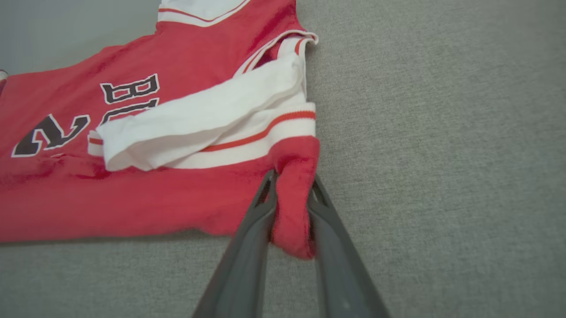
Query: I need the actual distance from point (234, 266) to point (350, 35), not the on-screen one. Tell me briefly.
Result: They're about 0.191 m apart.
Query: Depth estimate for point (226, 12), please. Tell me briefly.
Result: Maybe 0.217 m.
Query: Identify whichever of point (70, 49) and point (234, 266) lies farther from the camera. Tell me briefly.
Result: Point (70, 49) is more distant.
Query: Point (135, 163) and point (437, 36): which of them is farther from the lens? Tell me briefly.
Result: Looks like point (437, 36).
